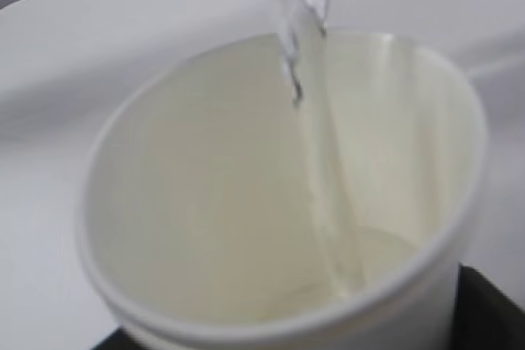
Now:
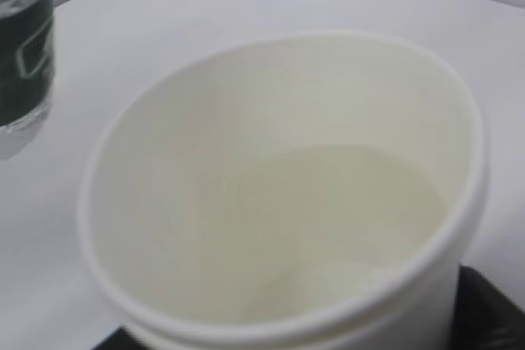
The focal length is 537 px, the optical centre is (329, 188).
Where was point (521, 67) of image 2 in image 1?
out of view
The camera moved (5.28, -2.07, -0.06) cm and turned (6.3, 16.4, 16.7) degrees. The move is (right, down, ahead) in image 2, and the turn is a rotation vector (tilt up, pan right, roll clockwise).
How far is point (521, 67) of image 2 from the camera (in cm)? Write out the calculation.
In image 1: out of view, so can't triangulate
Estimated depth ≈ 33.0 cm
